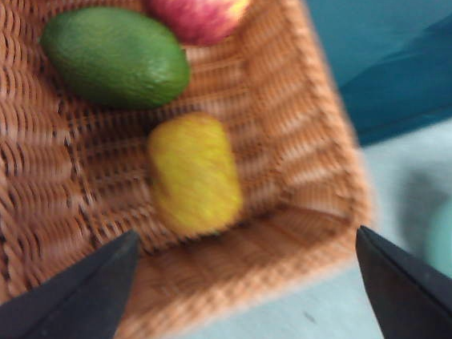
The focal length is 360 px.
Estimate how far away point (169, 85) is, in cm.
21.3
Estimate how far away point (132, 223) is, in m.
0.228
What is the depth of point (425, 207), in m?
0.302
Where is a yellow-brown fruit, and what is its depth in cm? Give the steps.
Pixel: (195, 173)
Edge pixels: (180, 117), (205, 234)
Apparent span = sqrt((205 - 180)^2 + (234 - 117)^2) = 120 px
True span ≈ 6.7 cm
Distance from the camera = focal length * true span / apparent span = 360 * 6.7 / 120 = 20.1 cm
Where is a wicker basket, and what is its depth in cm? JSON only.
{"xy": [308, 158], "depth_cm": 24.1}
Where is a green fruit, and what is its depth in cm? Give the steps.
Pixel: (115, 57)
Edge pixels: (101, 104), (129, 10)
Apparent span = sqrt((129 - 101)^2 + (104 - 10)^2) = 98 px
True span ≈ 5.6 cm
Distance from the camera = focal length * true span / apparent span = 360 * 5.6 / 98 = 20.6 cm
